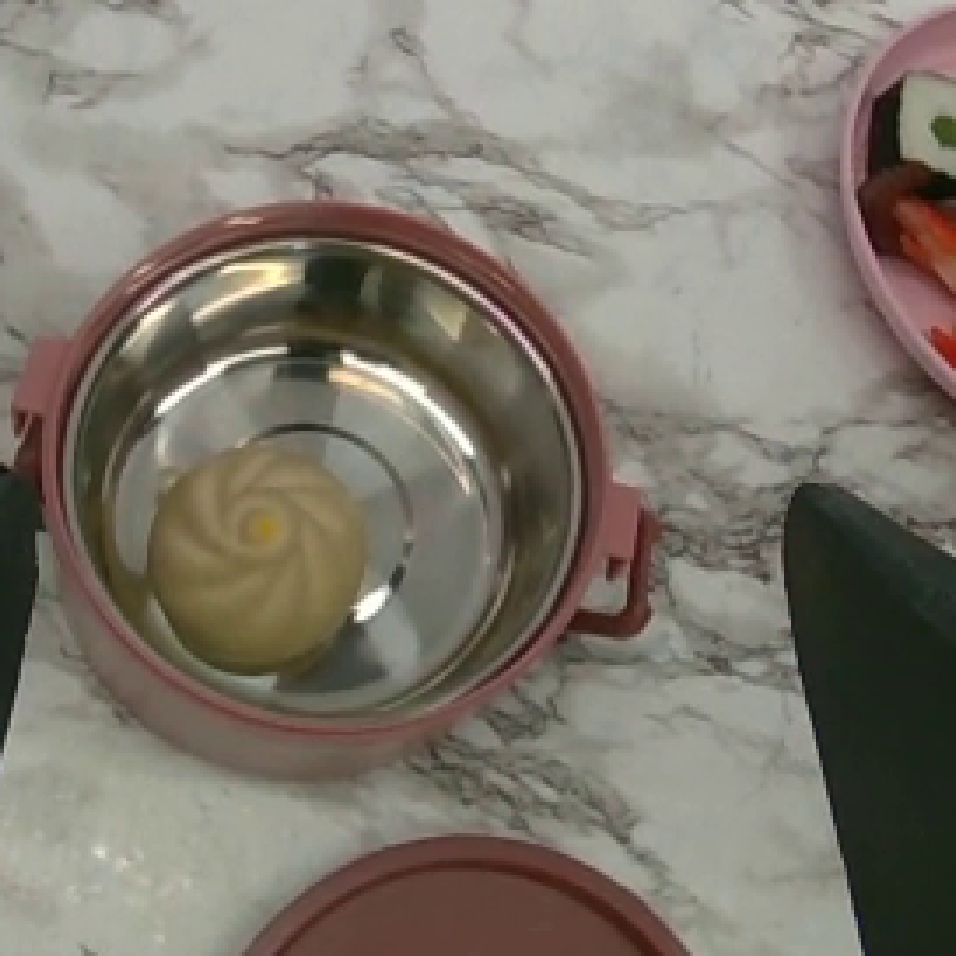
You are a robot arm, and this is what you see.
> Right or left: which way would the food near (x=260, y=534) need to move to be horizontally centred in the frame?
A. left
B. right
B.
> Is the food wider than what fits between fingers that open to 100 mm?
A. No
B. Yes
A.
